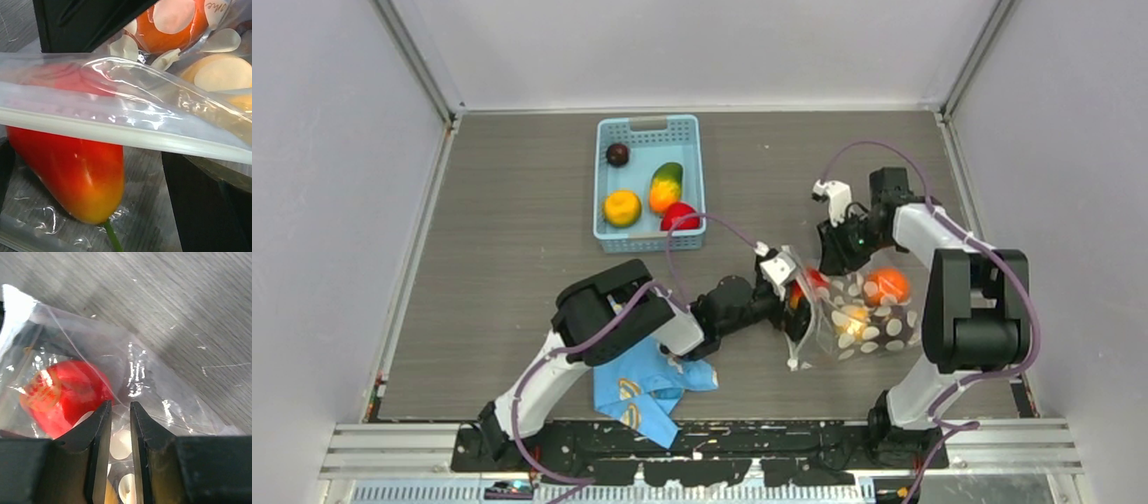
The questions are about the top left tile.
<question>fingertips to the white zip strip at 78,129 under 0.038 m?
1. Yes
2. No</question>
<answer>2</answer>
